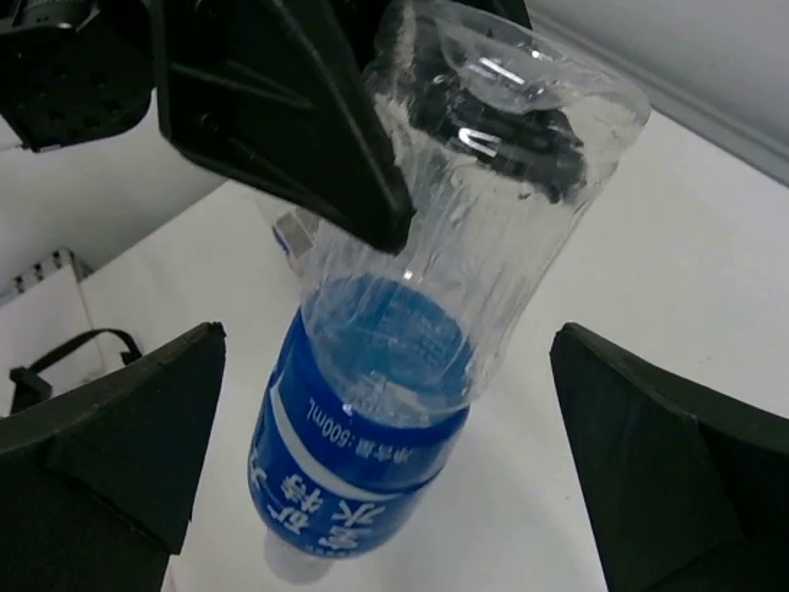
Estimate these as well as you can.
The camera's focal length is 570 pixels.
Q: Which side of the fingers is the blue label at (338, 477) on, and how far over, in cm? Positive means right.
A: -1.4
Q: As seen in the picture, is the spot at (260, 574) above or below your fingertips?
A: below
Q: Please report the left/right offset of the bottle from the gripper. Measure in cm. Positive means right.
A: 1.3
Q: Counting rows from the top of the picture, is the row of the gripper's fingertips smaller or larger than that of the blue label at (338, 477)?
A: smaller
